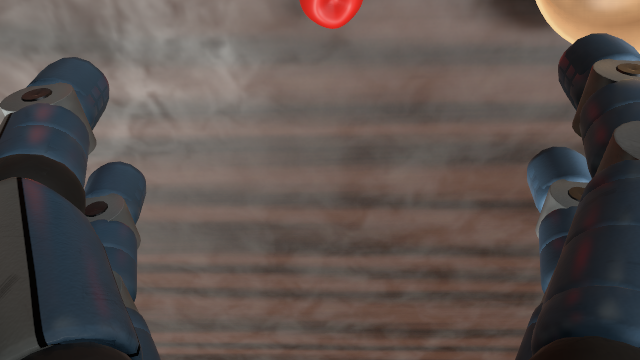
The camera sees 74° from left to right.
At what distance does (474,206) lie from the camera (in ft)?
1.330

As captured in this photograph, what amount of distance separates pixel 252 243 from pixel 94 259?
38.4cm

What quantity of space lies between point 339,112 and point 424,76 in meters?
0.072

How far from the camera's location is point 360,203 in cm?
40.5

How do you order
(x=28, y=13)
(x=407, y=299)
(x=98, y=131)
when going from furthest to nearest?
(x=407, y=299) → (x=98, y=131) → (x=28, y=13)

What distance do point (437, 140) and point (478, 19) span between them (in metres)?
0.102

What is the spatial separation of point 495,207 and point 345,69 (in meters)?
0.204

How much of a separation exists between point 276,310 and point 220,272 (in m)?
0.089

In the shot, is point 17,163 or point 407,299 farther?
point 407,299

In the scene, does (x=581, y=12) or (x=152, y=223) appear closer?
(x=581, y=12)

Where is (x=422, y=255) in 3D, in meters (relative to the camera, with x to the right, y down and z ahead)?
(0.109, 0.080, 0.447)

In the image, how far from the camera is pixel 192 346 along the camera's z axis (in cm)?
55.8

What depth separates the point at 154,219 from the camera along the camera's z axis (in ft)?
1.384

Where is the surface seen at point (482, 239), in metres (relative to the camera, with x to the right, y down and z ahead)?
(0.167, 0.061, 0.432)

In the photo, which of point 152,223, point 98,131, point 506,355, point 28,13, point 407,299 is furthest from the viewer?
point 506,355

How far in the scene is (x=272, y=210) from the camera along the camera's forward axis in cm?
41.2

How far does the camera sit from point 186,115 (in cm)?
35.0

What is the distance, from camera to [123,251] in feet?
0.375

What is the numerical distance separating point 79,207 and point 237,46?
25.6 cm

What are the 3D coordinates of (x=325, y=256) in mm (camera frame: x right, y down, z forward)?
(6, 82, 450)

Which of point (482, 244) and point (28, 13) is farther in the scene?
point (482, 244)

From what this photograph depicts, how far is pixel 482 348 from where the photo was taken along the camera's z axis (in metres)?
0.551

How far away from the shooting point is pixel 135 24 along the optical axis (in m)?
0.306
